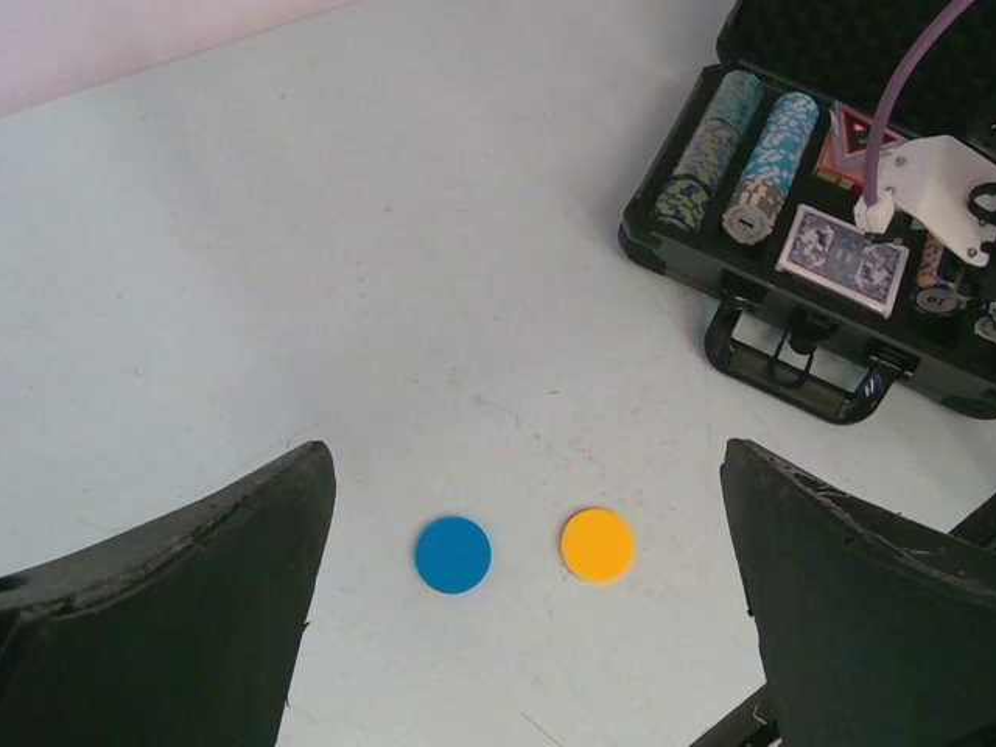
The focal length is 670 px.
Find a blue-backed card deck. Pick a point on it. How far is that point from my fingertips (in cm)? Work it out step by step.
Where the fingertips would meet: pixel (527, 456), depth ~ 14.9 cm
Blue-backed card deck: pixel (842, 257), depth ~ 50.8 cm
Ahead = object depth - fingertip depth = 50.8 - 14.9 = 35.9 cm
Right of the fingertips ~ 23.7 cm
Down from the fingertips ~ -10.8 cm
Total distance = sqrt(ahead**2 + right**2 + down**2) = sqrt(35.9**2 + 23.7**2 + (-10.8)**2) = 44.4 cm
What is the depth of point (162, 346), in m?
0.490
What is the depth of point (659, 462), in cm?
48.9
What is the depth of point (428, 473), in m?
0.470
